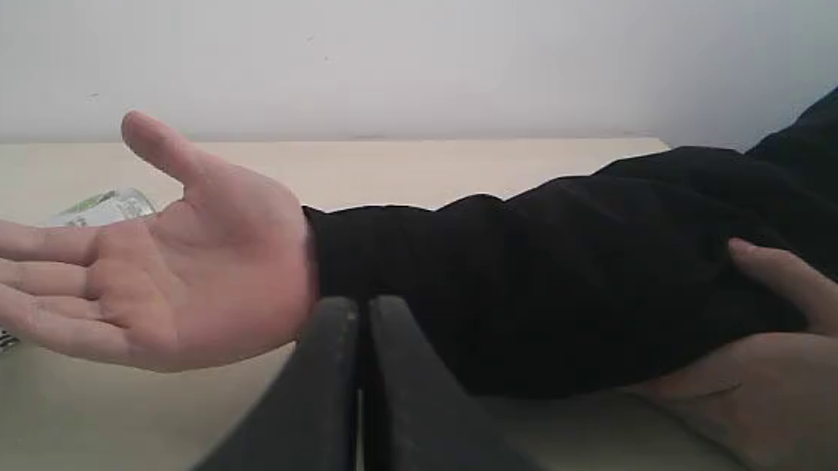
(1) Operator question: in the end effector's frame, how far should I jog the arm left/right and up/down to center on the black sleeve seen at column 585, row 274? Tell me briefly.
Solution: Move 9.9cm right and 9.0cm down.
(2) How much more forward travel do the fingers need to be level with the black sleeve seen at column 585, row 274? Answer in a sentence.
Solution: The axial distance from the jaws to the black sleeve seen at column 585, row 274 is 17.9cm.
